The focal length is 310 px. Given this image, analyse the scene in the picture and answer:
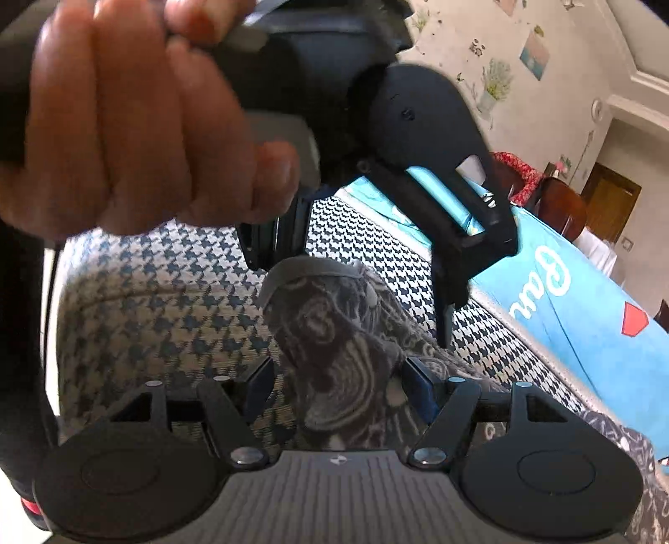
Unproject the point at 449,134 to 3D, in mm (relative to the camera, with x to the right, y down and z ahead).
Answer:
(43, -60, 104)

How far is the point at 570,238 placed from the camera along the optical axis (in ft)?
3.807

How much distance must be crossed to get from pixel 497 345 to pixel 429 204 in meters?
0.289

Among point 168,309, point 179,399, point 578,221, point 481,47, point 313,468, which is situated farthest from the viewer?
point 481,47

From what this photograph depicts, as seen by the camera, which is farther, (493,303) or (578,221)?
(578,221)

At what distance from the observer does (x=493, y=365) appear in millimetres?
297

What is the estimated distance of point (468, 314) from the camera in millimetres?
379

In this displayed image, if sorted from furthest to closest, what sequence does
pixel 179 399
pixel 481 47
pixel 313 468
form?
pixel 481 47, pixel 179 399, pixel 313 468

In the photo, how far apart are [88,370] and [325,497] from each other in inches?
6.19

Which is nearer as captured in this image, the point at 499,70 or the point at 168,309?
the point at 168,309

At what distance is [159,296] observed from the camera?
0.196 metres

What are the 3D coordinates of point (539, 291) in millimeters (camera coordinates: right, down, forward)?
(314, 2, 411)

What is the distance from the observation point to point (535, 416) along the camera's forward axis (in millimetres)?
68

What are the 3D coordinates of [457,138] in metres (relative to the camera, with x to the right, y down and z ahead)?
(0.046, -0.058, 0.103)

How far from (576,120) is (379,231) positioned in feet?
9.155

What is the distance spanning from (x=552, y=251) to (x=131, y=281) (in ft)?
1.779

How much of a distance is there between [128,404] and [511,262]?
512 mm

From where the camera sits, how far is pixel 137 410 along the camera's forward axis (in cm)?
6.9

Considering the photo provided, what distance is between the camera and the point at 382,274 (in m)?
0.389

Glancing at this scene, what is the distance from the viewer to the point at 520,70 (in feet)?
4.702

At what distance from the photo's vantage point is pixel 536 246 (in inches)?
16.68

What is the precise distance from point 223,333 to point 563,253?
486mm

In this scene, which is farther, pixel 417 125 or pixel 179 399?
pixel 417 125
